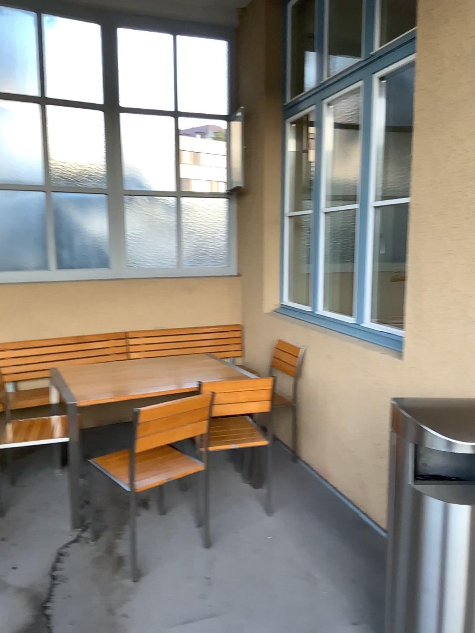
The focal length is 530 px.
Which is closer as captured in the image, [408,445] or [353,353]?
[408,445]

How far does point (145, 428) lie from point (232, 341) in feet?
8.39

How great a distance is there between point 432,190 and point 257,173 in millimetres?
2323

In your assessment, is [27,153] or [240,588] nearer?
[240,588]

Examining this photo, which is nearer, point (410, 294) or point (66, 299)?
point (410, 294)

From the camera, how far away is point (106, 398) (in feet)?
9.68

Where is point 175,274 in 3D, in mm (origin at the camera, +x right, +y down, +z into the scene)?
(-564, -325, 4875)

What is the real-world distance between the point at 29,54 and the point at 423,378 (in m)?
3.85

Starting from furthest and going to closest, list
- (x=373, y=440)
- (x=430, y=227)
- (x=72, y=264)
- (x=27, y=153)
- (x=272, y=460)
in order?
(x=72, y=264) > (x=27, y=153) > (x=272, y=460) > (x=373, y=440) > (x=430, y=227)

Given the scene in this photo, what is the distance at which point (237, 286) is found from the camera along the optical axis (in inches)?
196

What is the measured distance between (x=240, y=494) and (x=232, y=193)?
8.96 feet

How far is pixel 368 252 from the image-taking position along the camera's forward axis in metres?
3.27

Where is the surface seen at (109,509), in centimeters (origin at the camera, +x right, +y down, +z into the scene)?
(-75, 117, 308)

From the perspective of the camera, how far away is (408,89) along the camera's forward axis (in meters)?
3.07

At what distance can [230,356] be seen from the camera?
4.91m

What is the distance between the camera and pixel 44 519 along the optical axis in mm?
3008

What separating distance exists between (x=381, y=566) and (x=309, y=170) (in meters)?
3.03

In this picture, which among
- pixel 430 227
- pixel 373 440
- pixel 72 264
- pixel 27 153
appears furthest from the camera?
pixel 72 264

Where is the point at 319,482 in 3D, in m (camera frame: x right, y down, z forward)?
(0.55, 1.16, 3.53)

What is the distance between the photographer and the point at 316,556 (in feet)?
8.73

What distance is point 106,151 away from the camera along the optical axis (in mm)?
4543

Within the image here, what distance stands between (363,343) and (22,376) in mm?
2719

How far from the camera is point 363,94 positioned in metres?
3.12
